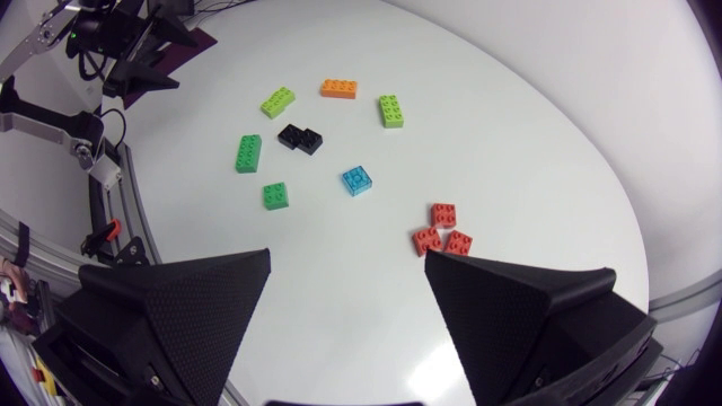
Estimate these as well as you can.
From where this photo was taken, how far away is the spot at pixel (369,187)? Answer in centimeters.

The camera is 37.7 cm from the spot at pixel (369,187).

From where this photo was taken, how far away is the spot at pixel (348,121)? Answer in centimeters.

Somewhere near 43.6 cm.

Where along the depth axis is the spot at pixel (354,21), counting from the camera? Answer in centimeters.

Depth: 61.5 cm.

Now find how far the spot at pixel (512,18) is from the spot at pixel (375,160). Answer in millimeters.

Close to 534 mm.

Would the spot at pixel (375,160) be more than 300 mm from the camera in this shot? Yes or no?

yes

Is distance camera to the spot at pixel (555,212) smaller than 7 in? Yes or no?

no

